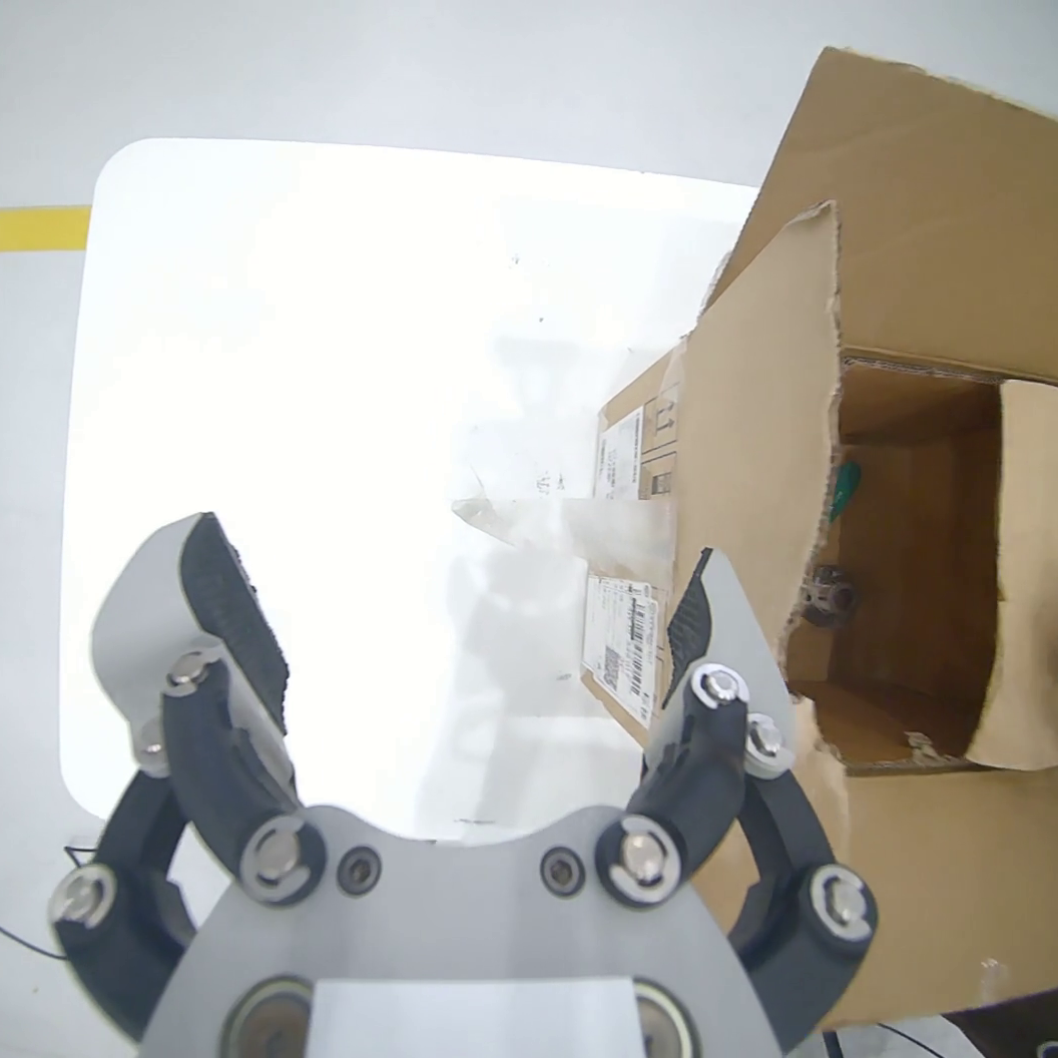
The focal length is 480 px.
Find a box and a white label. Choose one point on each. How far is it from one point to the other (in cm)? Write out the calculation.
Box: at (918, 307), depth ≈ 24.2 cm
White label: at (619, 644), depth ≈ 32.4 cm
Gap in the image plane ≈ 24.5 cm
Depth gap = 32.4 - 24.2 = 8.2 cm
Distance = sqrt(gap in the image plane^2 + depth gap^2) = sqrt(24.5^2 + 8.2^2) = 25.8 cm
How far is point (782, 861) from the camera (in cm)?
7.1
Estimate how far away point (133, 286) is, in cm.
39.0
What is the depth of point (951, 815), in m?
0.238
